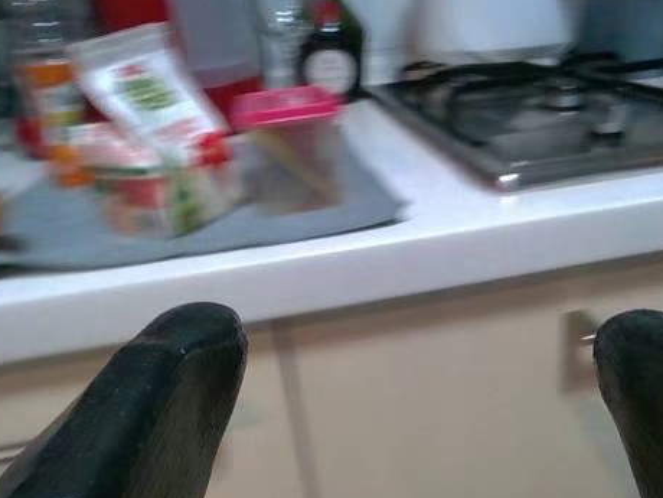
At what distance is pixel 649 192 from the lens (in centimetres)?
35.4

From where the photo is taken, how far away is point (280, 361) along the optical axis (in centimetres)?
38.0

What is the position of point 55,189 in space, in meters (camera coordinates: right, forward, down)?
(-0.198, 0.438, -0.042)

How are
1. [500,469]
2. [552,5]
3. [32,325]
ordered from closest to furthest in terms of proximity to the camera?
[32,325], [500,469], [552,5]

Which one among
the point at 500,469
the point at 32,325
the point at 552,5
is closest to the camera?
the point at 32,325

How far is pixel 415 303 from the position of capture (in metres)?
0.37

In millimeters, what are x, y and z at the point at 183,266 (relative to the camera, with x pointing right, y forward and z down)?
(-83, 339, 10)

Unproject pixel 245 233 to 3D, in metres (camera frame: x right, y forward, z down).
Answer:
(-0.052, 0.362, -0.009)

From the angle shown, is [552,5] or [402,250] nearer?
[402,250]

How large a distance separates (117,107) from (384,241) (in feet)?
0.57

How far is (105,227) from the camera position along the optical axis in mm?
377

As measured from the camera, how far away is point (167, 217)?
0.36 m

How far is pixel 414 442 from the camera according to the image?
1.380ft

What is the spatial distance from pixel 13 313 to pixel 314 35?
0.50 metres

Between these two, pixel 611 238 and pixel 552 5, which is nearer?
pixel 611 238

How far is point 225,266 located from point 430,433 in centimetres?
19.9

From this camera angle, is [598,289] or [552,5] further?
[552,5]

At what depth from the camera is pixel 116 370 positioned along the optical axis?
73mm

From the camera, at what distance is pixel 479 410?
0.41 meters

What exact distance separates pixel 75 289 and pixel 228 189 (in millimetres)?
108

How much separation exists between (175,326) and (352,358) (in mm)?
309

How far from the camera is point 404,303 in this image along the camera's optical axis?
1.220ft

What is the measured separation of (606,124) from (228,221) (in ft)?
0.95
